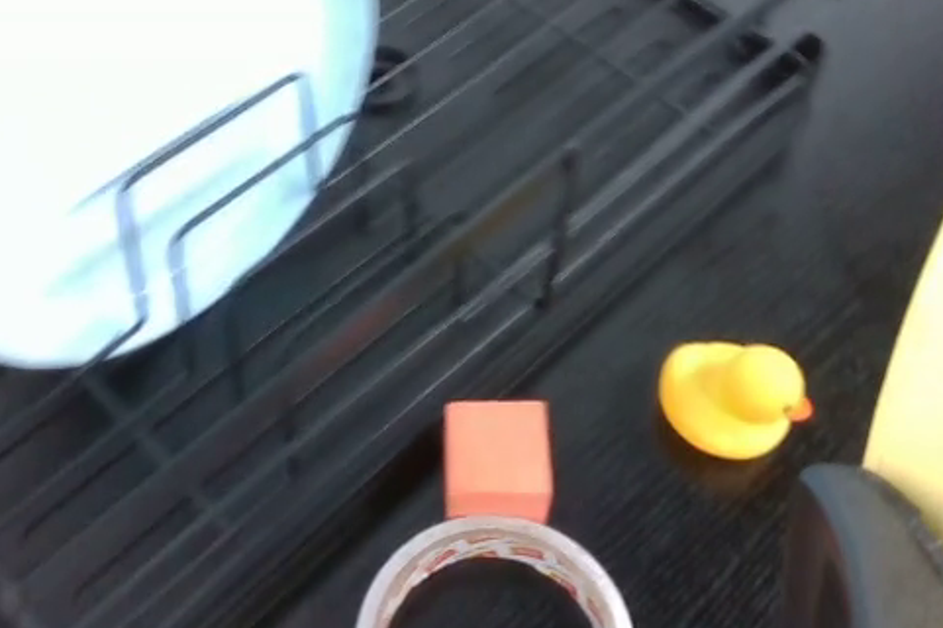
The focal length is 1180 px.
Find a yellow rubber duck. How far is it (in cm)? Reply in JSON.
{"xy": [730, 399], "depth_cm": 45.4}
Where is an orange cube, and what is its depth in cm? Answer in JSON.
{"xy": [498, 460], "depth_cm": 43.3}
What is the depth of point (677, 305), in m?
0.517
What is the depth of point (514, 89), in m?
0.588
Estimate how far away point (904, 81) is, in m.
0.603
